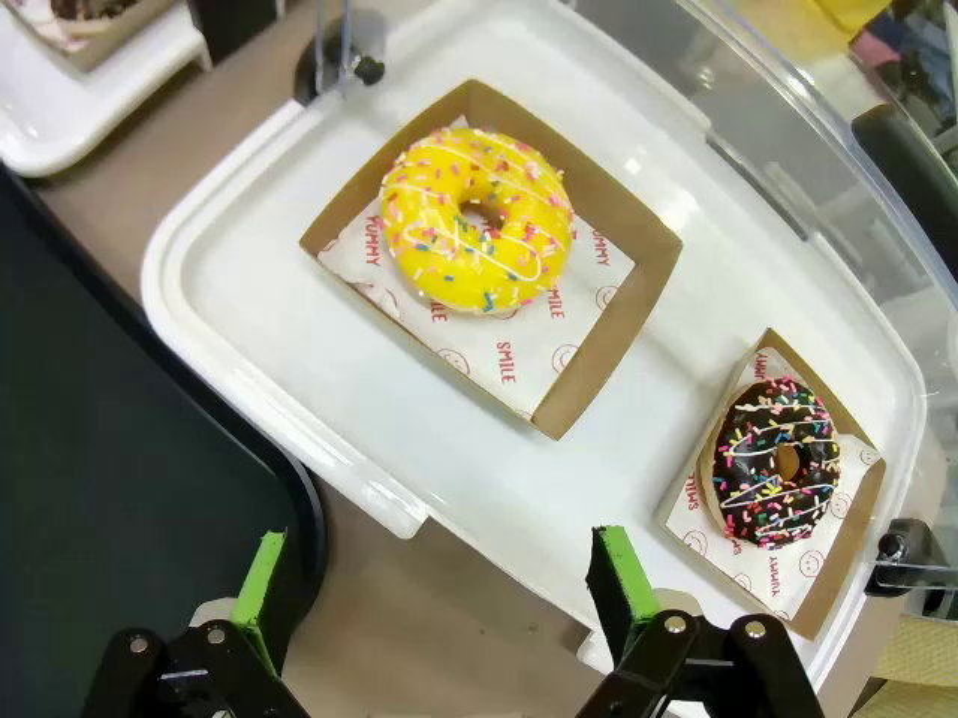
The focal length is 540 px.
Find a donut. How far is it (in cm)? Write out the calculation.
Position in the image: (476, 269)
Edge pixels: (384, 203), (570, 240)
Apparent size = √((570 − 384)² + (240 − 203)²) = 190 px
Actual size ≈ 8.8 cm
Depth = focal length × actual size / apparent size = 540 × 8.8 / 190 = 25.0 cm
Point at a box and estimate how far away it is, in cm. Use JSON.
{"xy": [603, 202], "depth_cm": 27.3}
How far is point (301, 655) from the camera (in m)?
0.222
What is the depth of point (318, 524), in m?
0.225
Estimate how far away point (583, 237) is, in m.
0.283
